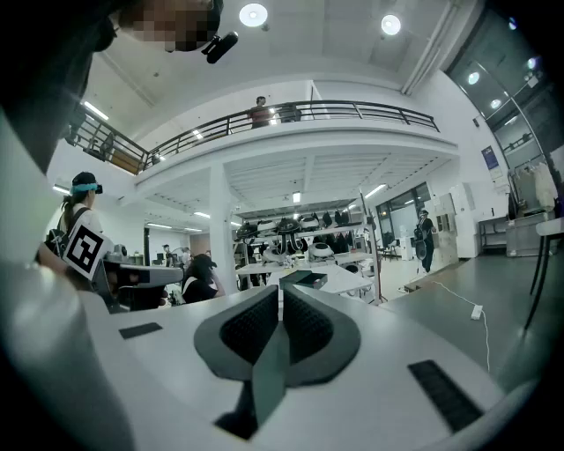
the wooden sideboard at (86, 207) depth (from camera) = not in frame
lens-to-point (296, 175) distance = 9.8 ft
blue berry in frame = 0
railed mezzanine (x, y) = (290, 109)
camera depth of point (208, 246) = 16.6 ft
